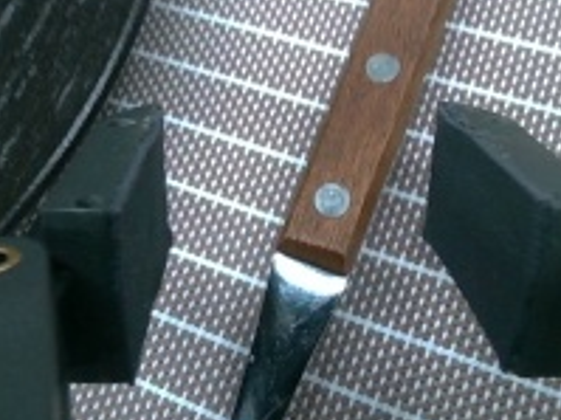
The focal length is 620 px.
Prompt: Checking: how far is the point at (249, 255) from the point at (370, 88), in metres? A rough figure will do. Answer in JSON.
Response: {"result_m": 0.04}

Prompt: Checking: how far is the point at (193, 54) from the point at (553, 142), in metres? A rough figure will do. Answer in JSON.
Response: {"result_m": 0.08}

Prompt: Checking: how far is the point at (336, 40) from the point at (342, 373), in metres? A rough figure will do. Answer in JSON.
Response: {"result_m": 0.07}

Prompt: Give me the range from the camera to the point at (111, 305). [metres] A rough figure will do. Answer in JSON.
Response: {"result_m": 0.08}

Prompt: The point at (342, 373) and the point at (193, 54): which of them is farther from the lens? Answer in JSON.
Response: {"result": "point at (193, 54)"}

